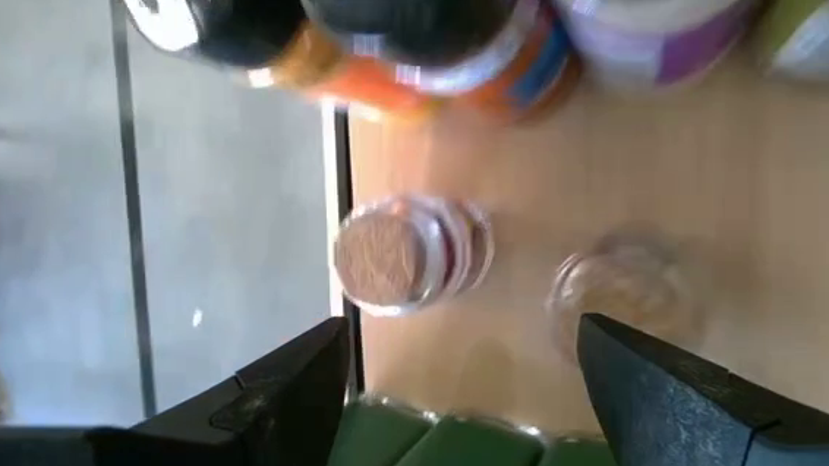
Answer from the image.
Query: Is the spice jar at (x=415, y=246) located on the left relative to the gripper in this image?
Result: yes
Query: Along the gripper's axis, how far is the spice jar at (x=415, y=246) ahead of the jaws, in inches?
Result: 1.4
